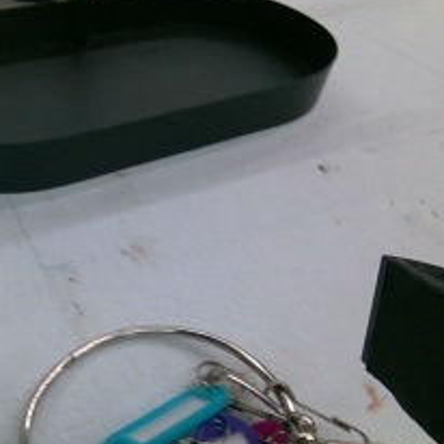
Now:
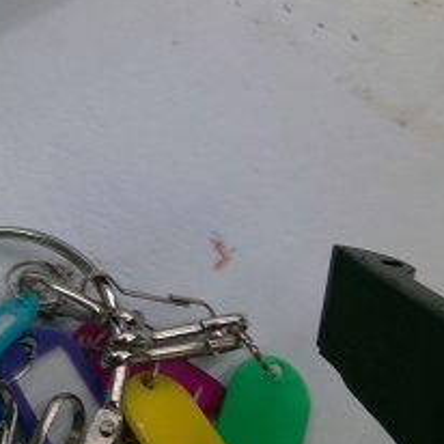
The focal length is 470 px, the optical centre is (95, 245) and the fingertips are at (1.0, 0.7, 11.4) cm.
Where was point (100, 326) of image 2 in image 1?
[279, 424]
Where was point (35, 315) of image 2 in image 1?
[226, 402]
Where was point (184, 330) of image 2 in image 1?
out of view
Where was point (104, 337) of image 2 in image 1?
[282, 433]
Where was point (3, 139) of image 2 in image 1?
[197, 264]
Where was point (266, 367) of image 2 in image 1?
out of view
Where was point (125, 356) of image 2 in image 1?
out of view
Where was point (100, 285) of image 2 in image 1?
[279, 393]
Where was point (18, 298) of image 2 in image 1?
[208, 387]
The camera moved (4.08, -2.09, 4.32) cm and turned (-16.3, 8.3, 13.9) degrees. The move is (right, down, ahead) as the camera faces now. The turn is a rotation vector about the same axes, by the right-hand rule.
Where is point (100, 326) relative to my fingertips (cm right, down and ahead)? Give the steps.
In image 1: (279, 424)
Lens distortion: small
Without the rotation = (279, 424) rotated by (16.3, -8.3, -13.9) degrees = (216, 243)
Shift in x = 216 - 100 = 116 px
Pixels from centre = 216 - 95 = 121 px
Depth = (focal length * move right - pixels from centre * move ahead) / shift = (470 * 4.08 - 121 * 4.32) / 116 = (1917.6 - 522.72) / 116 = 1394.88 / 116 = 12.0 cm
Right of the camera = (x - centre x) * depth / focal length = (100 - 95) * 12.0 / 470 = 0.1 cm
Down from the camera = (y - centre y) * depth / focal length = (326 - 245) * 12.0 / 470 = 2.1 cm
Offset = (right, down, depth) - fingertips = (0.1, 2.1, 12.0) - (1.0, 0.7, 11.4) = (-0.9, 1.4, 0.6) cm
Between the fingers? maybe
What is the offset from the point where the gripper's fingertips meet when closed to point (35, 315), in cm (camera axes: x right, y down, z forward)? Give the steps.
In image 1: (226, 402)
Lens distortion: small
Without the rotation = (226, 402) rotated by (16.3, -8.3, -13.9) degrees = (167, 236)
Shift in x = 167 - 35 = 132 px
Pixels from centre = 167 - 95 = 72 px
Depth = (focal length * move right - pixels from centre * move ahead) / shift = (470 * 4.08 - 72 * 4.32) / 132 = (1917.6 - 311.04) / 132 = 1606.56 / 132 = 12.2 cm
Right of the camera = (x - centre x) * depth / focal length = (35 - 95) * 12.2 / 470 = -1.6 cm
Down from the camera = (y - centre y) * depth / focal length = (315 - 245) * 12.2 / 470 = 1.8 cm
Offset = (right, down, depth) - fingertips = (-1.6, 1.8, 12.2) - (1.0, 0.7, 11.4) = (-2.6, 1.1, 0.8) cm
Between the fingers? maybe
